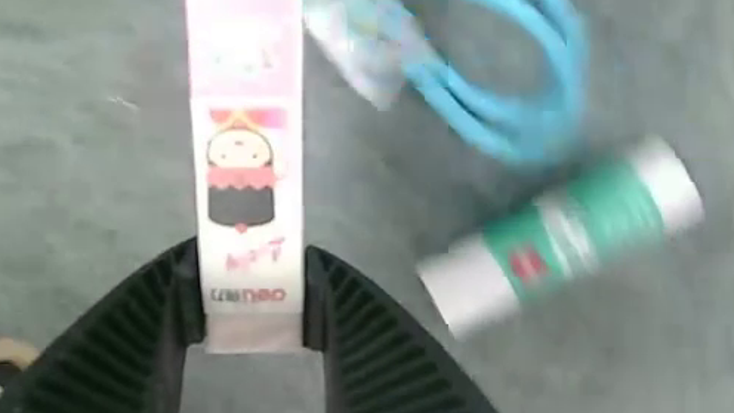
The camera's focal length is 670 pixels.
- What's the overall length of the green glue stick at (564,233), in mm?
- In real life, the green glue stick at (564,233) is about 83 millimetres long.
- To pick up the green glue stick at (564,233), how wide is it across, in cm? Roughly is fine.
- The true width of the green glue stick at (564,233) is 3 centimetres.
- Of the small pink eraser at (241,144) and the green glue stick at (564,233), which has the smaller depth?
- Of the small pink eraser at (241,144) and the green glue stick at (564,233), the lower depth value goes to the small pink eraser.
